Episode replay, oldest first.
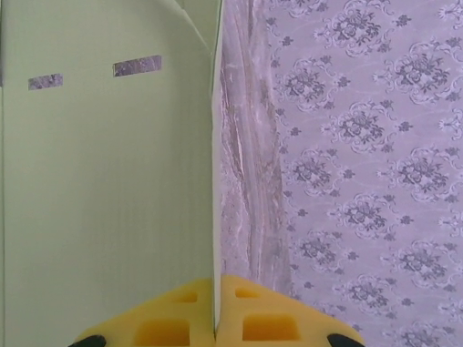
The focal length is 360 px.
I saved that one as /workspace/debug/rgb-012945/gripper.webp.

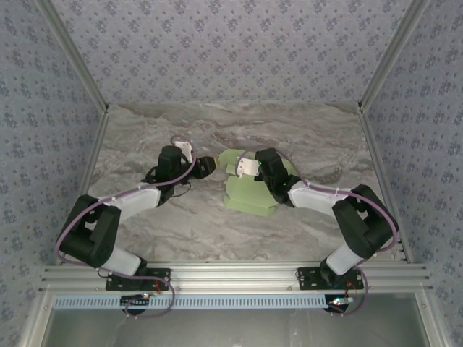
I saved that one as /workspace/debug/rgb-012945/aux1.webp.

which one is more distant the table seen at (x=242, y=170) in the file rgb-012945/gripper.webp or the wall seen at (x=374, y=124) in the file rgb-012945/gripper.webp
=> wall
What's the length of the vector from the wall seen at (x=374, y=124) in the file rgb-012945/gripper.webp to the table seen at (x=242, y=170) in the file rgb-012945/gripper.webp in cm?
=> 17.9
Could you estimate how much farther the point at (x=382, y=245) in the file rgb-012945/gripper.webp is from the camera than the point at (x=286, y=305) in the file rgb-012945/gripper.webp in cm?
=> 39.8
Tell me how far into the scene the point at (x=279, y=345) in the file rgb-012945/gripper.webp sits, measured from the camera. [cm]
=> 6.2
